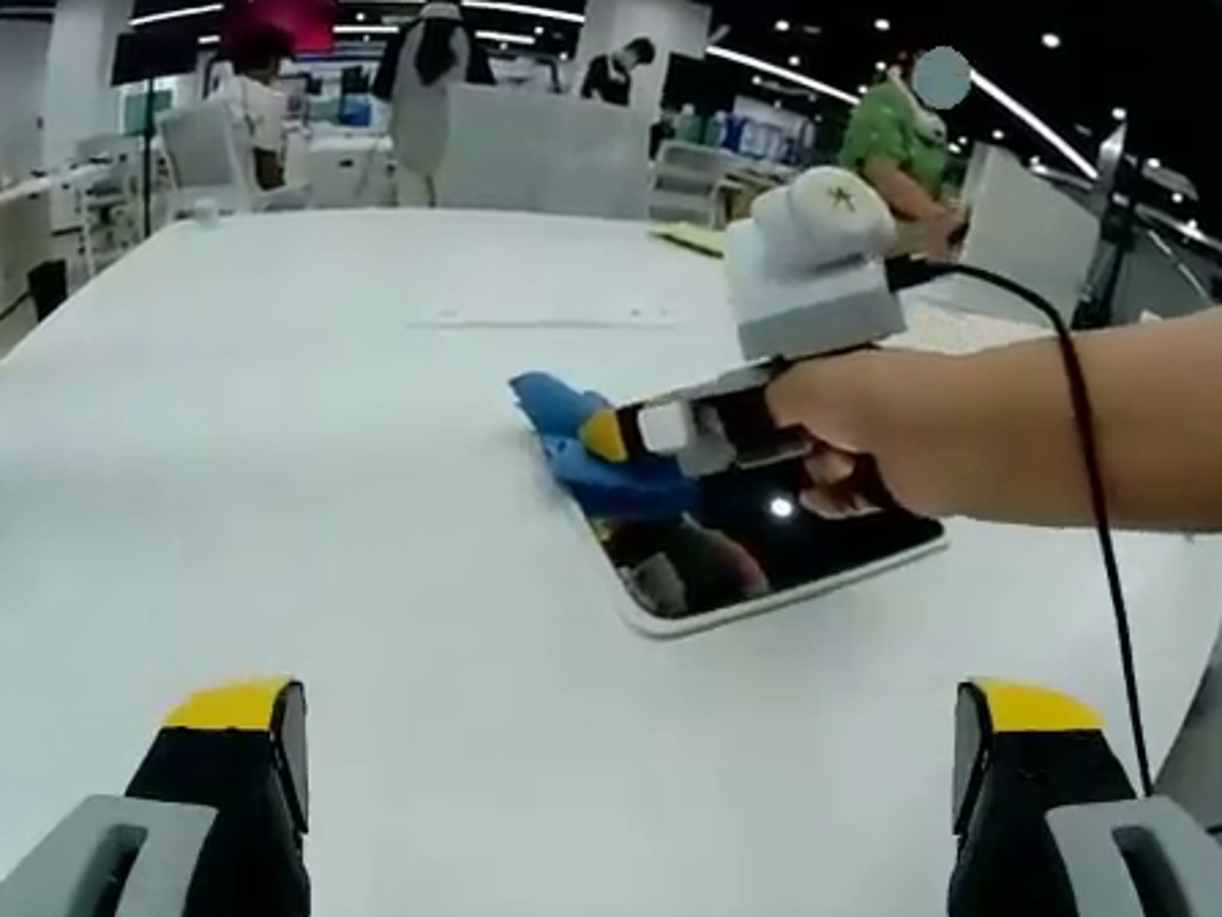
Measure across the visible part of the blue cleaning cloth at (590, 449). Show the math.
Physical size ~ 12.2 cm
Edge pixels: (514, 377), (660, 517)
Size in the image = sqrt((660 - 514)**2 + (517 - 377)**2) = 202 px
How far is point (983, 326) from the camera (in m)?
1.005
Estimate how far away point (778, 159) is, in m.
5.421
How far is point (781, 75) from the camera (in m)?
5.066
